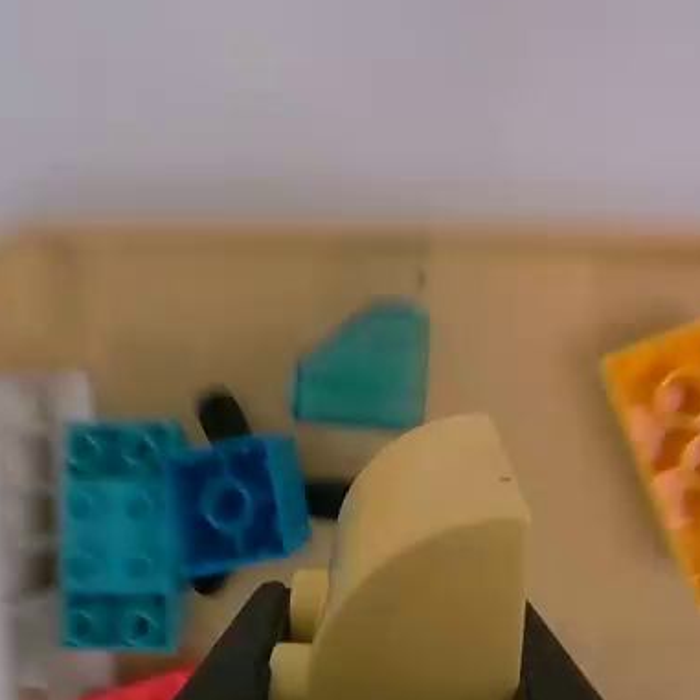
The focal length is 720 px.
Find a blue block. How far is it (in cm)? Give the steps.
Location: (237, 491)
Edge pixels: (175, 516), (303, 490)
Size in the image = √((303 − 175)² + (516 − 490)²) = 131 px
Physical size ≈ 3.5 cm
Distance = focal length × physical size / size in the image = 720 × 3.5 / 131 = 19.2 cm
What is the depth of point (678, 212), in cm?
19.7
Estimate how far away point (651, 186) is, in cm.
19.9
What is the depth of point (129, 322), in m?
0.23
